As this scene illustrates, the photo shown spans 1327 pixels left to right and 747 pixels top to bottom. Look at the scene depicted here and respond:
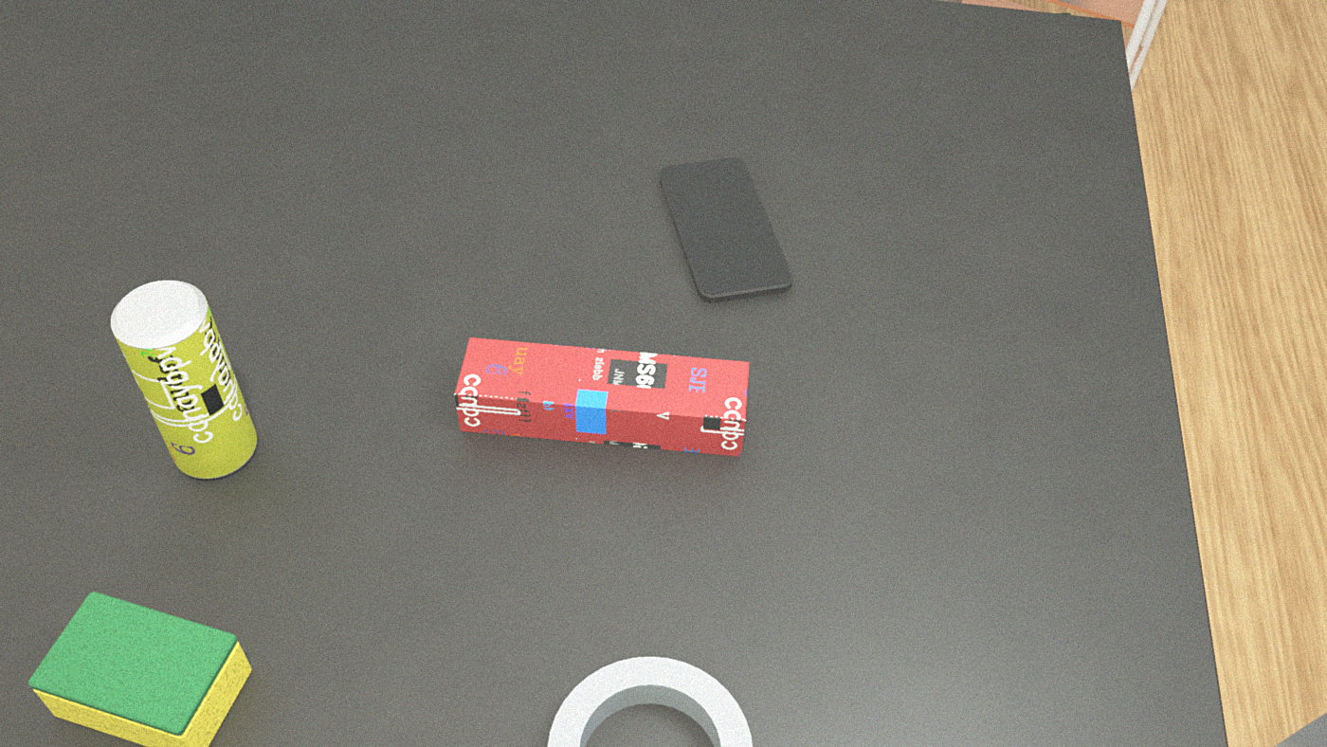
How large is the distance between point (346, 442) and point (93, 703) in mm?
227

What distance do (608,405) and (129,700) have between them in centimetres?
32.0

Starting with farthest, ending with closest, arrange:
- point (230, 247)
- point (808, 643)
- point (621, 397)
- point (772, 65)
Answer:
point (772, 65)
point (230, 247)
point (621, 397)
point (808, 643)

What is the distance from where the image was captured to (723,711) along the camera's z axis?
2.187ft

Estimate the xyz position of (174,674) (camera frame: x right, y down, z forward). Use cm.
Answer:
(-26.1, 16.1, 65.5)

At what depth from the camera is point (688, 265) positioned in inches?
36.14

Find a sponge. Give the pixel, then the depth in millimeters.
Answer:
(141, 674), 654 millimeters

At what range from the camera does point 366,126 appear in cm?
101.7

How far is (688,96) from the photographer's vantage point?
3.458 feet

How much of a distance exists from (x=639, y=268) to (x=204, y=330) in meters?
0.331

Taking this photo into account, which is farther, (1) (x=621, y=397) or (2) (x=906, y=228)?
(2) (x=906, y=228)

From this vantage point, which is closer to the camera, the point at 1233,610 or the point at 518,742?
the point at 518,742

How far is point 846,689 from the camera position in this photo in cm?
70.2

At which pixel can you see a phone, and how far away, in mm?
(724, 230), 935 mm

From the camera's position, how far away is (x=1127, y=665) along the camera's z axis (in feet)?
2.352

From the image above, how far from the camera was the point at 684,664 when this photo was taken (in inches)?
26.93

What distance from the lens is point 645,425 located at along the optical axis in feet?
2.593

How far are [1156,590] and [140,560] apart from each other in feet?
2.036

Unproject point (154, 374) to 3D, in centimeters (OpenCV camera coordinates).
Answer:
(-29.2, 0.1, 70.2)
